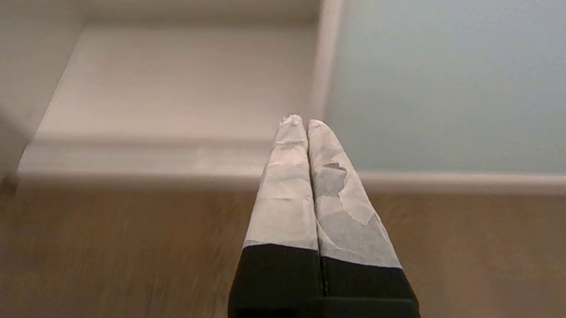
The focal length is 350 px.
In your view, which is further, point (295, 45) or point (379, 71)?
point (295, 45)

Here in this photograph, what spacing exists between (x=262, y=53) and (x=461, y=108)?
1.981ft

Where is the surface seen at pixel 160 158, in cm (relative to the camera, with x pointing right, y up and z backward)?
(-32.0, 0.1, -89.9)

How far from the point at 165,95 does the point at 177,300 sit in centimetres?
54.6

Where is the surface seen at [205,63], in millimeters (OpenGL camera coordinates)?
(-236, 288, -1037)

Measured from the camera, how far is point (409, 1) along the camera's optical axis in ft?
1.559

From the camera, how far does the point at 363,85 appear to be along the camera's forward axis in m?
0.605

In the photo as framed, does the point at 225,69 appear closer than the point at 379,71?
No

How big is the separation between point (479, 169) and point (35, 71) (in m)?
1.174

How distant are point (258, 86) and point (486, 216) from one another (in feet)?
2.365

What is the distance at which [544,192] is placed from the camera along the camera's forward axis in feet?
3.277

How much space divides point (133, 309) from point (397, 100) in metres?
0.718

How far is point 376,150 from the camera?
80.0 cm

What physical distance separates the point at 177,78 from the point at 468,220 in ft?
2.946

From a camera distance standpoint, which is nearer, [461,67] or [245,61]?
[461,67]

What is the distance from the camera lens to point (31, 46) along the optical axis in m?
0.861

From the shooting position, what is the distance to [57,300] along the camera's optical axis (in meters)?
0.786

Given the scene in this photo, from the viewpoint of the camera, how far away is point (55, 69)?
95.9 cm

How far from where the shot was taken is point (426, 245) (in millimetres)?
900

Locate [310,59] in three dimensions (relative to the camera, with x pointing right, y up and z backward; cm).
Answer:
(8.3, 30.1, -105.1)

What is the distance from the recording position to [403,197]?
0.961m
